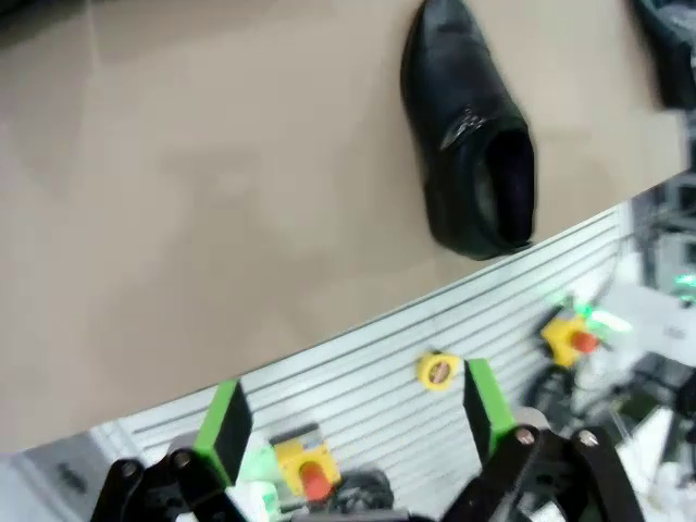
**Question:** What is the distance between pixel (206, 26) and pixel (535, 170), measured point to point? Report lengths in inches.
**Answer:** 12.2 in

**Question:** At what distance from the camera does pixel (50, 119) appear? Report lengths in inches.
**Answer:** 9.8 in

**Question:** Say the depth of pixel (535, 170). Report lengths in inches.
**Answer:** 12.2 in

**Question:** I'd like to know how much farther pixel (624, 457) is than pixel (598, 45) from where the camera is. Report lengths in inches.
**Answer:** 12.2 in

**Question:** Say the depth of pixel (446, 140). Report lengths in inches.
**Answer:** 12.3 in

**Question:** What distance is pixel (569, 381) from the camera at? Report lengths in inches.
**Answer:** 26.9 in

